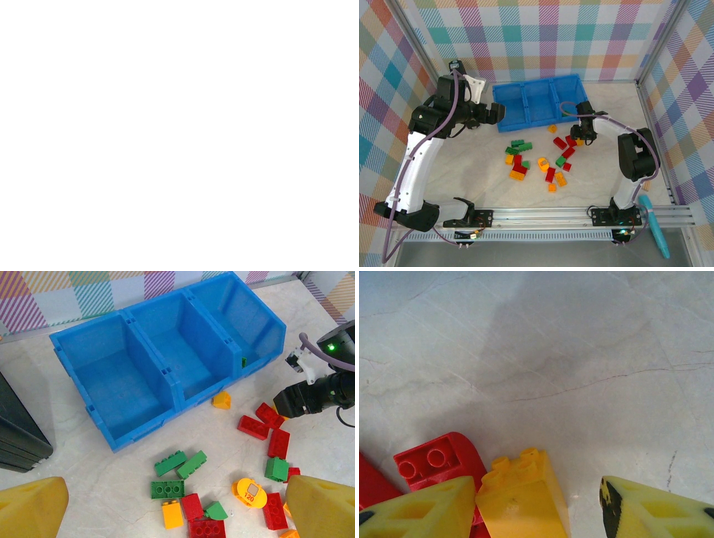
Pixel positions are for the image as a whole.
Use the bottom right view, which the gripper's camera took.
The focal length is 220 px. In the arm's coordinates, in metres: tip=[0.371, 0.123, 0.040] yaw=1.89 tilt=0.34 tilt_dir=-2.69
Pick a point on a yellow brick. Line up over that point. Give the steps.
Yellow brick: at (522, 499)
Spot straight below the gripper: (537, 487)
Gap right in the image ≈ -0.005 m
Gap up in the image ≈ -0.003 m
Image right, in the arm's axes = (cos(yaw), sin(yaw)) = (cos(1.89), sin(1.89)) = (-0.314, 0.949)
Image up, in the arm's axes = (-sin(yaw), cos(yaw)) = (-0.949, -0.314)
Move = gap right × image right + gap up × image up = -0.005 × (-0.314, 0.949) + (-0.003) × (-0.949, -0.314) = (0.004, -0.004) m
Goal = tip + move = (0.371, 0.123) + (0.004, -0.004) = (0.375, 0.119) m
Length of the move = √(0.004² + (-0.004)²) = 0.006 m
Lined up already (within 0.02 m)? 0.006 < 0.02, so yes
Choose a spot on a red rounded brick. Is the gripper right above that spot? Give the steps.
Red rounded brick: at (437, 463)
Spot straight below the gripper: (537, 487)
Gap right in the image ≈ -0.047 m
Gap up in the image ≈ 0.007 m
Image right, in the arm's axes = (cos(yaw), sin(yaw)) = (cos(1.89), sin(1.89)) = (-0.314, 0.949)
Image up, in the arm's axes = (-sin(yaw), cos(yaw)) = (-0.949, -0.314)
Move = gap right × image right + gap up × image up = -0.047 × (-0.314, 0.949) + 0.007 × (-0.949, -0.314) = (0.008, -0.047) m
Goal = tip + move = (0.371, 0.123) + (0.008, -0.047) = (0.379, 0.076) m
Length of the move = √(0.008² + (-0.047)²) = 0.048 m
Lined up (within 0.02 m)? 0.048 ≥ 0.02, so no
